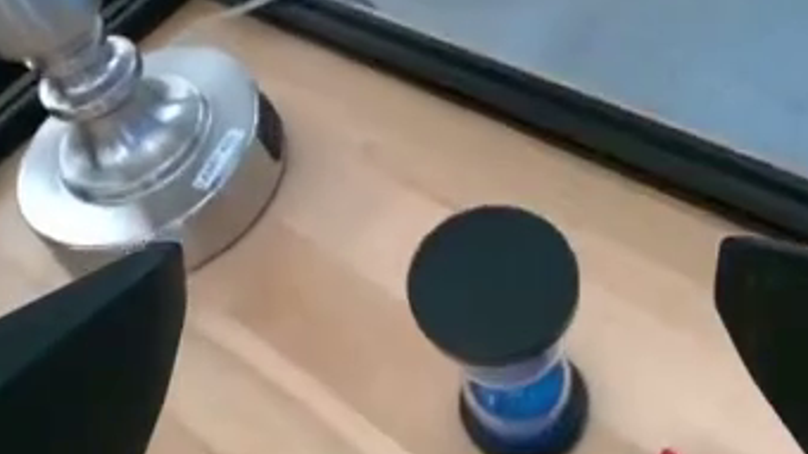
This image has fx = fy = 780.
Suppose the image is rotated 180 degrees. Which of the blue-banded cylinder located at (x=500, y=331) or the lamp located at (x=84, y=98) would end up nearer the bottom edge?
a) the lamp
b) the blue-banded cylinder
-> a
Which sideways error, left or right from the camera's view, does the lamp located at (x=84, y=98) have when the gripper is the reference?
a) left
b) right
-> a
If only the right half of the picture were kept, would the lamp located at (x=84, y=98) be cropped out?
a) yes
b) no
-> a
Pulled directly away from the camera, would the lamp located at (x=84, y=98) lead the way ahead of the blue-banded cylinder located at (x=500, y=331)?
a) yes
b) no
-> a
